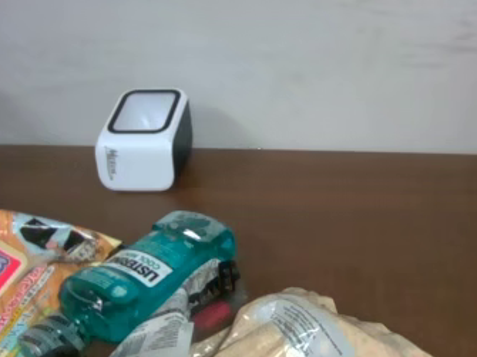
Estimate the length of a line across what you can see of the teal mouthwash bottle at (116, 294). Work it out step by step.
Actual span ~ 17.1 cm
Opposite edges: (24, 353), (225, 226)
Span in the image = sqrt((225 - 24)**2 + (353 - 226)**2) = 238 px
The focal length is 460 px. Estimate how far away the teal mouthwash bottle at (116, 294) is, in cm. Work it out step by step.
Distance from the camera = focal length * actual span / span in the image = 460 * 17.1 / 238 = 33.1 cm
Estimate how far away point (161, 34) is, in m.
0.577
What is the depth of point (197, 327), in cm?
33.6
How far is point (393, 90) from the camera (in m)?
0.578
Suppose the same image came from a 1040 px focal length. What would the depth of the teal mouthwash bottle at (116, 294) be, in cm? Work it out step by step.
Distance from the camera = focal length * actual span / span in the image = 1040 * 17.1 / 238 = 74.7 cm
